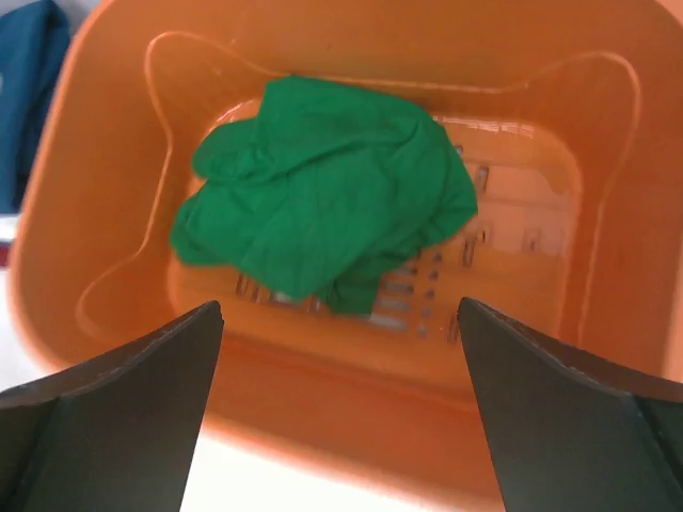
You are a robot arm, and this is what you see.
The estimated depth of the orange tub seen at 352,395 from the camera is 31.0 cm.
The depth at point 80,282 is 30.2 cm.
Point 542,260 appears at a camera distance of 33.4 cm.
